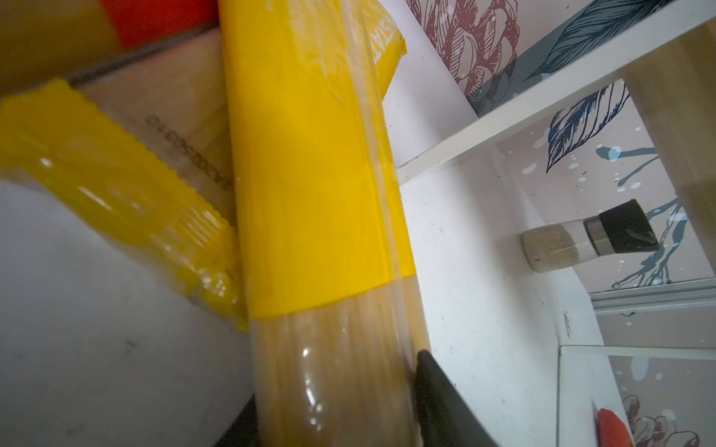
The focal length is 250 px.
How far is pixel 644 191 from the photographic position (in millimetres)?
493

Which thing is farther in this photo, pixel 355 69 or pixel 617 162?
pixel 617 162

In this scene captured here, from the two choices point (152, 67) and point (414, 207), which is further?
point (414, 207)

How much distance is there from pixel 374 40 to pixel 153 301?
20.2cm

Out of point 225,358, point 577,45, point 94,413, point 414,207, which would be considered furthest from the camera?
point 577,45

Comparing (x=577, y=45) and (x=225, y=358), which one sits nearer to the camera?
(x=225, y=358)

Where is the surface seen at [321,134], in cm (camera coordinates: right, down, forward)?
(-1.1, -2.6, 8.1)

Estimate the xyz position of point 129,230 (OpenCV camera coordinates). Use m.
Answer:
(-0.055, 0.002, 0.061)

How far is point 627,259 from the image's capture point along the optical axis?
59.5cm

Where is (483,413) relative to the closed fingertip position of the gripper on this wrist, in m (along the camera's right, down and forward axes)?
(0.090, 0.077, 0.081)

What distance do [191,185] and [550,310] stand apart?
0.47 meters

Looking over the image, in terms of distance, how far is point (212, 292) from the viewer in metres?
0.07

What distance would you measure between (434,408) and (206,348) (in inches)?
2.88

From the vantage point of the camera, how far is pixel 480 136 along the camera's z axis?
147mm

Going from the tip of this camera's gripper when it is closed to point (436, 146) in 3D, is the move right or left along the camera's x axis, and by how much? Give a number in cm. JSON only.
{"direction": "right", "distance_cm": 5.3}

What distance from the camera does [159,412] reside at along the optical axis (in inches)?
2.80

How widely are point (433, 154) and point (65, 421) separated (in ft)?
0.60

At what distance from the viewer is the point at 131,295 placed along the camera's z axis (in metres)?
0.07

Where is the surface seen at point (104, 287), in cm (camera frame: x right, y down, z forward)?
(-7.2, 1.8, 7.2)

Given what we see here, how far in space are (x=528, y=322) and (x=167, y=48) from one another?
375 millimetres

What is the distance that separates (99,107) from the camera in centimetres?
6.3

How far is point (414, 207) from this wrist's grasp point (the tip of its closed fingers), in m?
0.13

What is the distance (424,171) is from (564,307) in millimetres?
443

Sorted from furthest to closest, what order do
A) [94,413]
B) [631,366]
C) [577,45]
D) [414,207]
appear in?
[631,366] > [577,45] > [414,207] > [94,413]

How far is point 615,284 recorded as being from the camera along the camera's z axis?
649 mm

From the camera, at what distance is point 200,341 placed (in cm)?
8.2

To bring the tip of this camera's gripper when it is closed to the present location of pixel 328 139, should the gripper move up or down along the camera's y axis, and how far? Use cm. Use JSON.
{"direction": "up", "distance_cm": 7.5}
